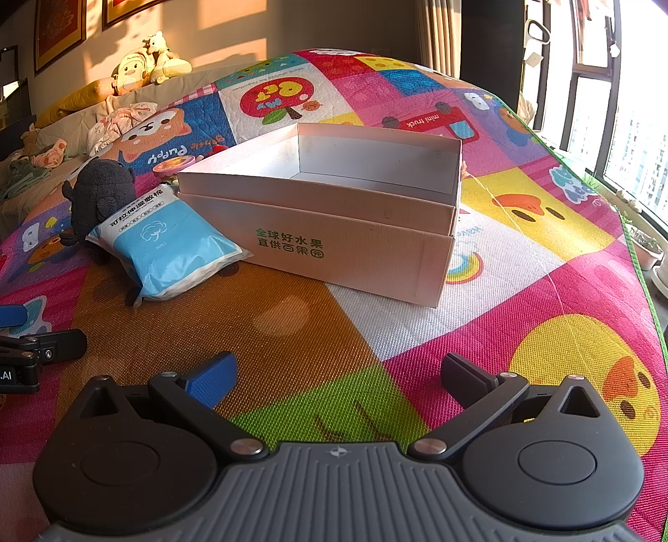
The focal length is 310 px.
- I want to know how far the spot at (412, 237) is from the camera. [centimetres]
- approx. 16.7 centimetres
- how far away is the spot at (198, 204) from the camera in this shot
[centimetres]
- approx. 20.2 centimetres
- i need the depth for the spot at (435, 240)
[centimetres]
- approx. 16.2 centimetres
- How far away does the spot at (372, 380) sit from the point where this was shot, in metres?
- approx. 0.146 metres
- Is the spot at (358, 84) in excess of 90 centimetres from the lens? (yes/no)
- no
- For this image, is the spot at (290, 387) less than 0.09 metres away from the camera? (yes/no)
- no
